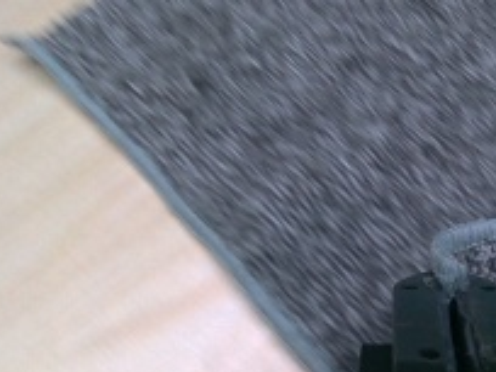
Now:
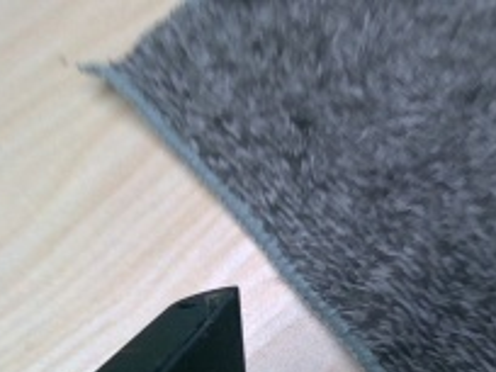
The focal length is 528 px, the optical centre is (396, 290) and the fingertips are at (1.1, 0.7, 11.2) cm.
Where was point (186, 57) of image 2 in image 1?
[104, 35]
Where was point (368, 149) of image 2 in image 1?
[259, 105]
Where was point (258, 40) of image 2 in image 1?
[171, 21]
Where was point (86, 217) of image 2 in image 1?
out of view
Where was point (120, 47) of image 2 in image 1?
[43, 26]
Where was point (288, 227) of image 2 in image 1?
[181, 168]
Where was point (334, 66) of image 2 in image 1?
[236, 42]
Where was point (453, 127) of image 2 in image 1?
[337, 88]
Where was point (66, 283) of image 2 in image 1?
out of view
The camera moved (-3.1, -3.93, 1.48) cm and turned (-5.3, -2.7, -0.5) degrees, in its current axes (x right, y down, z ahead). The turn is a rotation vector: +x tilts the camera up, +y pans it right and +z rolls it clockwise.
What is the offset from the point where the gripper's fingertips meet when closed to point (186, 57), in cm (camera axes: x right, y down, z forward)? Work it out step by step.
Same point in image 1: (104, 35)
Lens distortion: small
Corrected for the turn = (104, 35) rotated by (5.3, 2.7, 0.5) degrees = (124, -23)
Shift in y = -23 − 57 = -80 px
Pixels from centre = -23 − 290 = -313 px
Depth = (focal length × move down − pixels from centre × move ahead) ÷ shift = (528 × (-3.93) − (-313) × 1.48) ÷ (-80) = (-2075.04 − (-463.24)) ÷ (-80) = -1611.8 ÷ (-80) = 20.1 cm
Right of the camera = (x − centre x) × depth ÷ focal length = (186 − 396) × 20.1 ÷ 528 = -8.0 cm
Down from the camera = (y − centre y) × depth ÷ focal length = (57 − 290) × 20.1 ÷ 528 = -8.9 cm
Offset = (right, down, depth) − fingertips = (-8.0, -8.9, 20.1) − (1.1, 0.7, 11.2) = (-9.1, -9.6, 8.9) cm
Between the fingers? no
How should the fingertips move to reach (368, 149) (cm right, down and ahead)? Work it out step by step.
Same point in image 1: (259, 105)
Lens distortion: small
Corrected for the turn = (259, 105) rotated by (5.3, 2.7, 0.5) degrees = (282, 49)
Shift in y = 49 − 149 = -100 px
Pixels from centre = 49 − 290 = -241 px
Depth = (focal length × move down − pixels from centre × move ahead) ÷ shift = (528 × (-3.93) − (-241) × 1.48) ÷ (-100) = (-2075.04 − (-356.68)) ÷ (-100) = -1718.36 ÷ (-100) = 17.2 cm
Right of the camera = (x − centre x) × depth ÷ focal length = (368 − 396) × 17.2 ÷ 528 = -0.9 cm
Down from the camera = (y − centre y) × depth ÷ focal length = (149 − 290) × 17.2 ÷ 528 = -4.6 cm
Offset = (right, down, depth) − fingertips = (-0.9, -4.6, 17.2) − (1.1, 0.7, 11.2) = (-2.0, -5.3, 6.0) cm
Between the fingers? no
